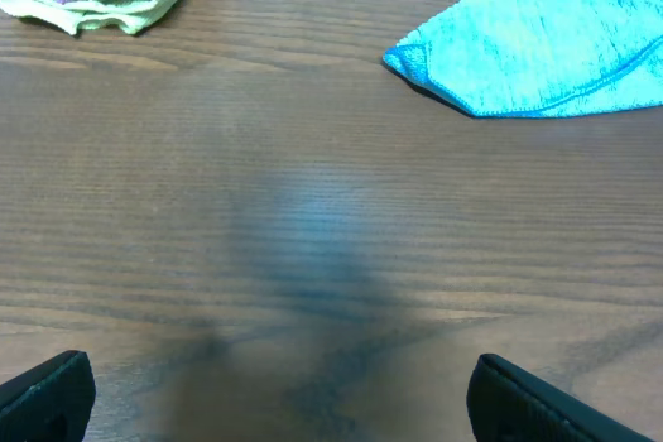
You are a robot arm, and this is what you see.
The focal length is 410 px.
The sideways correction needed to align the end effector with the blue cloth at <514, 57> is one hundred sixty-nine millimetres to the right.
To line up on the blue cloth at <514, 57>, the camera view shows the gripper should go up.
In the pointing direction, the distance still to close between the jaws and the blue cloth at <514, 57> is two hundred forty-two millimetres.
